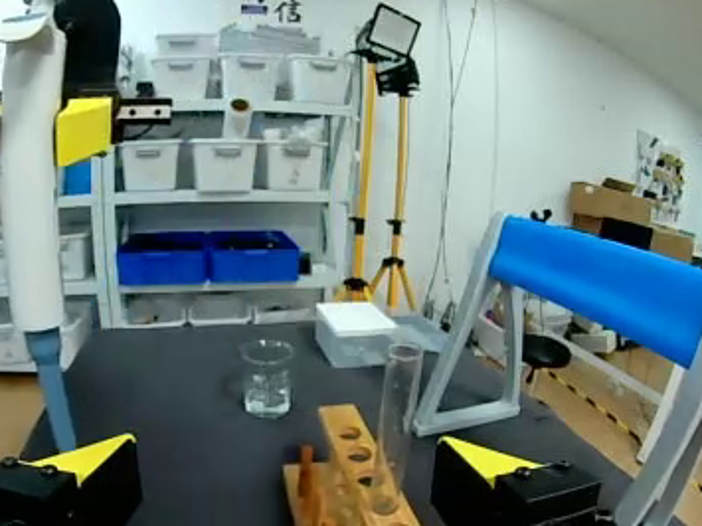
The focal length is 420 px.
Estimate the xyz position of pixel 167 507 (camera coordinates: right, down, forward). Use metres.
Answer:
(-0.164, 0.225, 0.310)

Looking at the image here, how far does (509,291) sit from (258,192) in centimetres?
153.2

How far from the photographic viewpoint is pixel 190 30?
6.610 feet

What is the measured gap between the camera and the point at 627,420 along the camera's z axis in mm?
1805

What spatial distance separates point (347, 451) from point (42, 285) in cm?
26.2

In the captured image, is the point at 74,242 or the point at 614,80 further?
the point at 614,80

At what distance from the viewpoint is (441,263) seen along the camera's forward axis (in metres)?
2.844

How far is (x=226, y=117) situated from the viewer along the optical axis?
160.1 centimetres

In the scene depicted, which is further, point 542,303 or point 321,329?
point 542,303

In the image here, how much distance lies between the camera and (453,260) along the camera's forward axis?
9.440 ft

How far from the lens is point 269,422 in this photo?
477 millimetres

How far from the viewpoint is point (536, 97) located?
113.02 inches

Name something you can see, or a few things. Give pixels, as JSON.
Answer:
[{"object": "beaker", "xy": [265, 378]}]

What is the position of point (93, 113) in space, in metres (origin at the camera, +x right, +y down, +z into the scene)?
(-0.104, -0.065, 0.142)

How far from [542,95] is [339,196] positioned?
6.898ft

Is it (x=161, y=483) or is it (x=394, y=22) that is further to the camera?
(x=394, y=22)

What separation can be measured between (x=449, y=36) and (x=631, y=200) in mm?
2050

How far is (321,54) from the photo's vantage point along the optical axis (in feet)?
7.498
